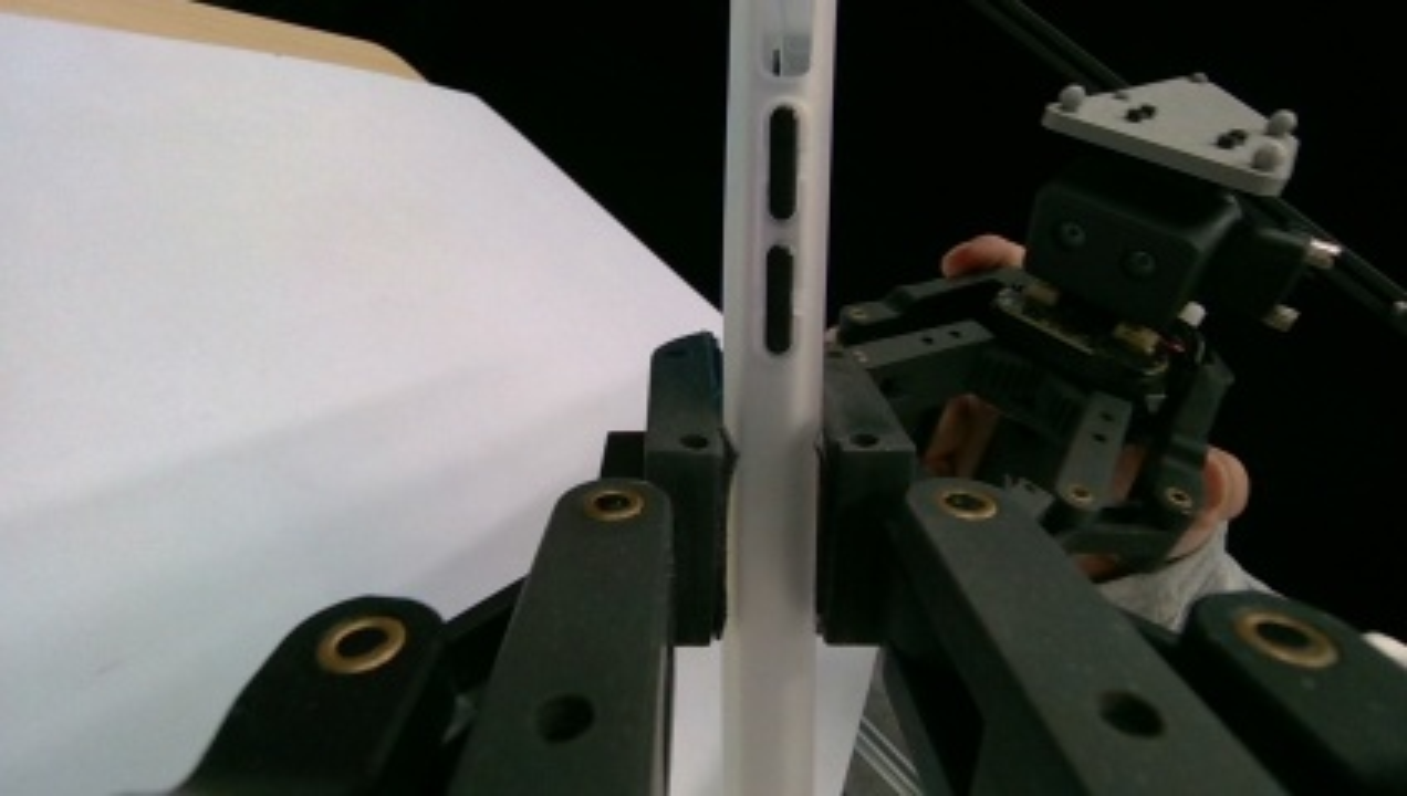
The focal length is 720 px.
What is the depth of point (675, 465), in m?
0.08
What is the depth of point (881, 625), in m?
0.09
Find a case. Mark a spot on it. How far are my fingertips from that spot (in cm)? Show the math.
Where the fingertips would meet: at (763, 446), depth ≈ 11.4 cm
Case: at (774, 383), depth ≈ 8.5 cm
Forward = object depth - fingertip depth = 8.5 - 11.4 = -2.9 cm
Right of the fingertips ≈ -0.1 cm
Down from the fingertips ≈ -0.9 cm
Total distance = √(forward² + right² + down²) = √((-2.9)² + (-0.1)² + (-0.9)²) = 3.0 cm
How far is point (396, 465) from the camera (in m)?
0.27
